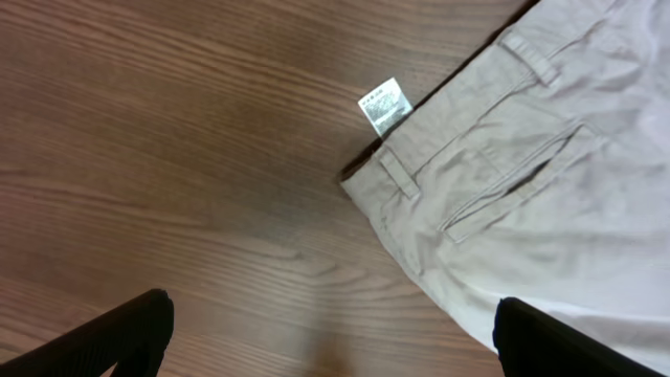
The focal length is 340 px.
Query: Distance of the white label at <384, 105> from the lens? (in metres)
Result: 0.292 metres
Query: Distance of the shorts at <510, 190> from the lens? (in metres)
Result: 0.306 metres
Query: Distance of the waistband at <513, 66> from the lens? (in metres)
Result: 0.279 metres
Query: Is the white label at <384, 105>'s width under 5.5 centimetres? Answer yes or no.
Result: yes
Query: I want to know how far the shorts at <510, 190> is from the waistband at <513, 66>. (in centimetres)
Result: 10.6 centimetres
